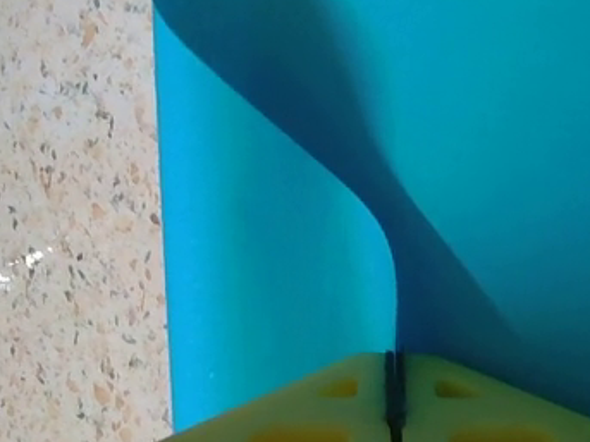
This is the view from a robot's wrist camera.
Forward gap along the tool axis between gripper tips and the thin teal-blue paper sheet @ x=525, y=85?
1.2 cm
Q: lateral offset of the thin teal-blue paper sheet @ x=525, y=85 from the end effector's fingertips.
right 1.6 cm
In the hand cam, gripper up or down to aim squarely at the thin teal-blue paper sheet @ x=525, y=85?
up
